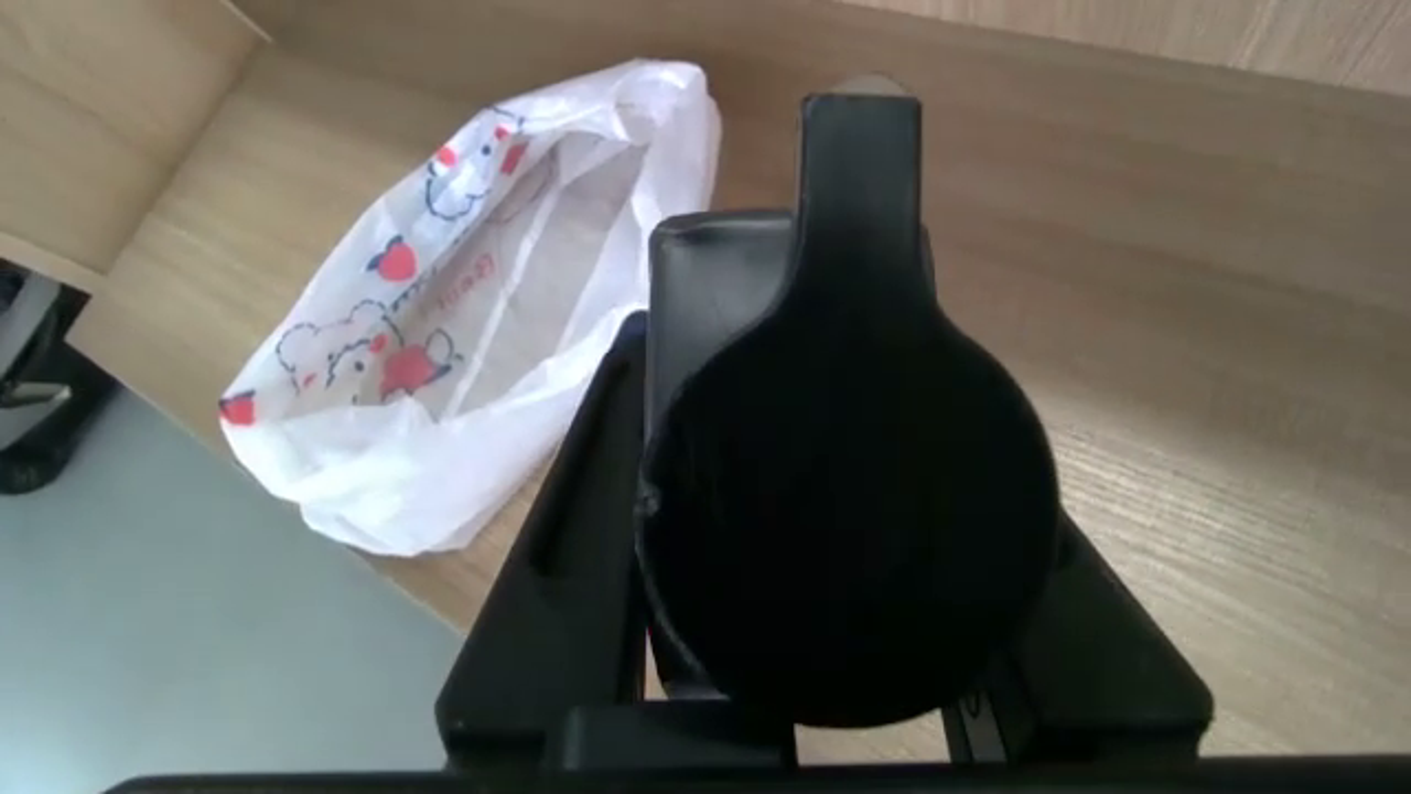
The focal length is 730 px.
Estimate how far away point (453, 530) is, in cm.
42.7
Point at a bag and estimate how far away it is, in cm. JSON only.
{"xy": [400, 404], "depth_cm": 46.5}
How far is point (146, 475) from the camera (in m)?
1.52
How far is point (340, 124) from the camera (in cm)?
60.8
